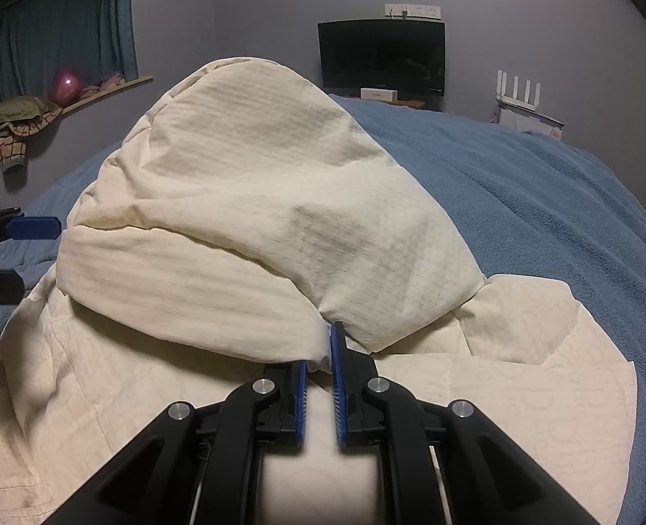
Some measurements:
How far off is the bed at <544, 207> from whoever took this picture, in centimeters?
26.4

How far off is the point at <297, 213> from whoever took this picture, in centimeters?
11.5

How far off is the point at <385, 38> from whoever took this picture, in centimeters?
106.2

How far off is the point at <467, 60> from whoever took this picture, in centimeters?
99.4

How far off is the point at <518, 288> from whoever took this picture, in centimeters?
15.5

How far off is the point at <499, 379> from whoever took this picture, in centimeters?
11.8

